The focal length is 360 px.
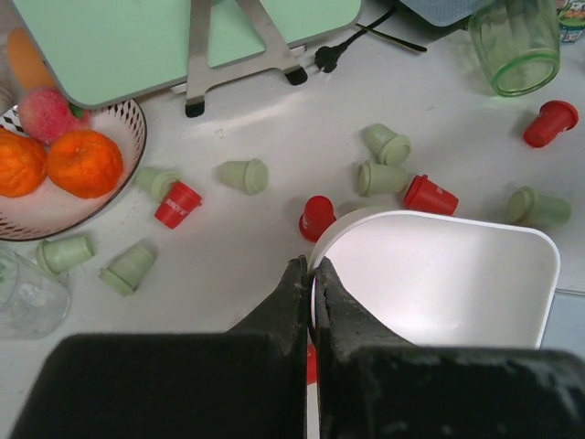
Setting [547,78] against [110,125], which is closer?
[547,78]

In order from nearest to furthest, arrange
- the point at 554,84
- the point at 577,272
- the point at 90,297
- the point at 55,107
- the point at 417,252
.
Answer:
the point at 417,252
the point at 577,272
the point at 90,297
the point at 55,107
the point at 554,84

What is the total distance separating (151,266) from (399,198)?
250 millimetres

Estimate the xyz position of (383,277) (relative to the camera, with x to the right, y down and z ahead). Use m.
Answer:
(0.040, 0.025, 0.160)

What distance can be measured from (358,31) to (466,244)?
1.340ft

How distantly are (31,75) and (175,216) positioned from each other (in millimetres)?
250

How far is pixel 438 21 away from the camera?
0.401 metres

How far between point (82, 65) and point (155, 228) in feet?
0.613

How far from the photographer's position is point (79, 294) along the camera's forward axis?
13.42 inches

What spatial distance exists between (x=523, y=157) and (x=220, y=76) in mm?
337

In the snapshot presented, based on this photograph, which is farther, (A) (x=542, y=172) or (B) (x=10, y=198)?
(B) (x=10, y=198)

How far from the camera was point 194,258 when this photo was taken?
34.6 centimetres

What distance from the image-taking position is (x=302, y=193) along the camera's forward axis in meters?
0.369

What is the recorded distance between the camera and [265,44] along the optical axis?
0.391 meters

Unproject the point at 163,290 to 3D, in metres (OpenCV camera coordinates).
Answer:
(-0.121, 0.065, 0.334)

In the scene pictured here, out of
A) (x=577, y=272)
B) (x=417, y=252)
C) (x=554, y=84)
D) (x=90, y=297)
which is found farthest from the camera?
(x=554, y=84)

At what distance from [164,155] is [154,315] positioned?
182mm

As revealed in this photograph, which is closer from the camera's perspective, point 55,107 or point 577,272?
point 577,272

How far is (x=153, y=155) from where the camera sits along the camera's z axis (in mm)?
411

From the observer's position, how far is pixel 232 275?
0.334 meters

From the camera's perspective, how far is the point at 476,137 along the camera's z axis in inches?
14.98

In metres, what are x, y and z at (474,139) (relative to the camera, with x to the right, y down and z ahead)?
(0.195, -0.087, 0.379)

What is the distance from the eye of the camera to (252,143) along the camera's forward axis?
40.5 cm
